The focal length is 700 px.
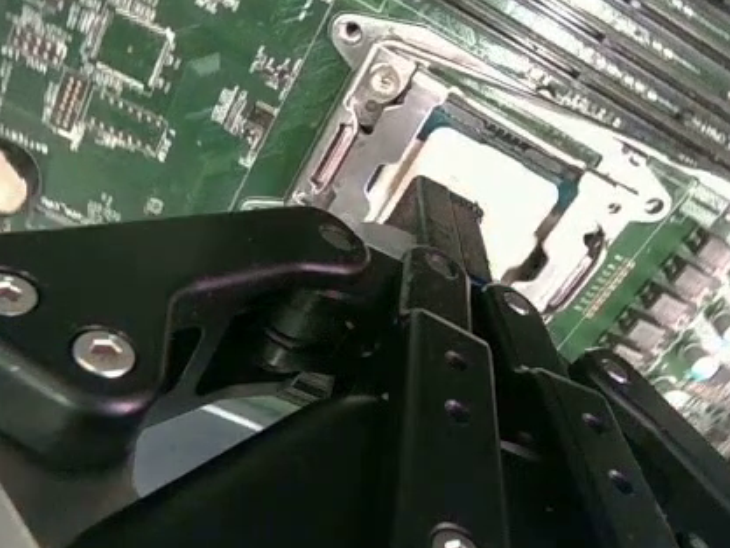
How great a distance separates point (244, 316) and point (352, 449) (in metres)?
0.037

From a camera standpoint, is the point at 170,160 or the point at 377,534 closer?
the point at 377,534

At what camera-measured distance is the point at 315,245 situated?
11.0cm

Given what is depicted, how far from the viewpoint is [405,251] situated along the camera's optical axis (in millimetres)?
134

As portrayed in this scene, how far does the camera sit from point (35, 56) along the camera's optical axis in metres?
0.173

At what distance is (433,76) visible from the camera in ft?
0.552

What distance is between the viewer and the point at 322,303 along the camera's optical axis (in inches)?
4.33

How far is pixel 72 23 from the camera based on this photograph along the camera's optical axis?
16.8 cm

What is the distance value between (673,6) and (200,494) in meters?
0.154

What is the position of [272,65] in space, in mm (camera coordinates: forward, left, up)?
(172, 23, 52)

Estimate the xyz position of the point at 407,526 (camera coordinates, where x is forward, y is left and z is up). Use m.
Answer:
(0.065, -0.004, -0.023)

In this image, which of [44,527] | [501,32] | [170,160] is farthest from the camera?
[170,160]

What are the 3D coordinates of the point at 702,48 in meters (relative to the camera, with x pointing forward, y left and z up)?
(0.165, -0.083, 0.055)

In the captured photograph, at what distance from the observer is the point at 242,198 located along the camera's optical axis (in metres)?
0.191

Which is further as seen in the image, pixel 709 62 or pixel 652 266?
pixel 652 266

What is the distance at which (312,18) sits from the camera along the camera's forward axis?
0.166 metres

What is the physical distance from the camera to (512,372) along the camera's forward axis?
0.109 metres

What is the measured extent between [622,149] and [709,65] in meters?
0.029

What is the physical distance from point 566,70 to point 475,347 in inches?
3.84

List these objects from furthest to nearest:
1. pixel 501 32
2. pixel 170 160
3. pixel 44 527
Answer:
pixel 170 160, pixel 501 32, pixel 44 527

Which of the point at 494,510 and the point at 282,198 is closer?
the point at 494,510

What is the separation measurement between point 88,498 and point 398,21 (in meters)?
0.131

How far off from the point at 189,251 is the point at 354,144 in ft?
0.297
